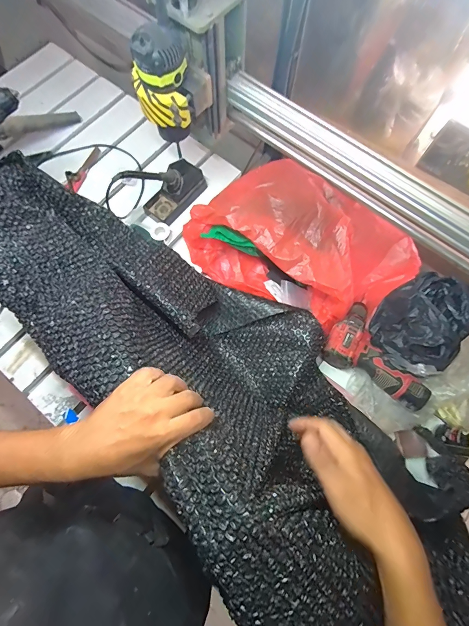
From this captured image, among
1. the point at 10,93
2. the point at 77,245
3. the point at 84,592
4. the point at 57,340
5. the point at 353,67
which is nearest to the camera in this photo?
the point at 84,592

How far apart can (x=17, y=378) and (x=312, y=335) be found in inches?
23.32

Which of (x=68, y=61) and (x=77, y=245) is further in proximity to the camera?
(x=68, y=61)

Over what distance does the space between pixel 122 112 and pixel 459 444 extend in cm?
105.8

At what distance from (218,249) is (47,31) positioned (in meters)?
0.93

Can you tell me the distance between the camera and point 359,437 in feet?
1.51

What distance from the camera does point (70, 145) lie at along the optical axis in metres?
0.79

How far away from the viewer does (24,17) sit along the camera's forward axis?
85.2 cm

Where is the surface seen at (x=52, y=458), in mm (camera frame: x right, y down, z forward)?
(-181, 144, 302)

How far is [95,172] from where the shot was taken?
76.1 cm

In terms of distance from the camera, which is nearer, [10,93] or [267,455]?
[267,455]

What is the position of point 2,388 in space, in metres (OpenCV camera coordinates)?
(-1.065, 0.347, 1.400)

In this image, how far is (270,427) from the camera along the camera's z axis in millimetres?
472

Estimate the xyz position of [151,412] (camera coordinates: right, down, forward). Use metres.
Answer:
(-0.089, 0.106, 0.324)

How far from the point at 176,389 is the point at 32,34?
46.81 inches

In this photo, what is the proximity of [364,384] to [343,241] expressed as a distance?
0.28 m

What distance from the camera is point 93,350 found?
15.53 inches

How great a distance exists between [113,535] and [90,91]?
1020 mm

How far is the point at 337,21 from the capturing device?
0.69 m

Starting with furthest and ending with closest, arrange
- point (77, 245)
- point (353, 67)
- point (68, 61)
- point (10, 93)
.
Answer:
point (68, 61) > point (353, 67) > point (10, 93) > point (77, 245)

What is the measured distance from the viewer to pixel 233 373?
0.59 metres

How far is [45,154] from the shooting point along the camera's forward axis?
76.5 centimetres

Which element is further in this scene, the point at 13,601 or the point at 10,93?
the point at 10,93
